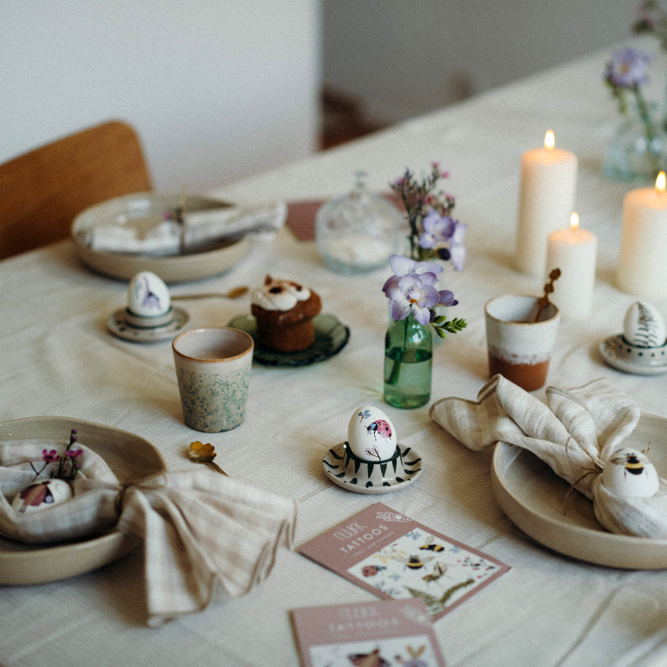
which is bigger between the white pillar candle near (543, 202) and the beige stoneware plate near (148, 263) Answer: The beige stoneware plate comes out bigger.
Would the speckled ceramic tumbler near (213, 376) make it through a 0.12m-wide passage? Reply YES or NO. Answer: YES
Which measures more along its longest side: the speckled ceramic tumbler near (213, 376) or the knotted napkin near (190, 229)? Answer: The knotted napkin.
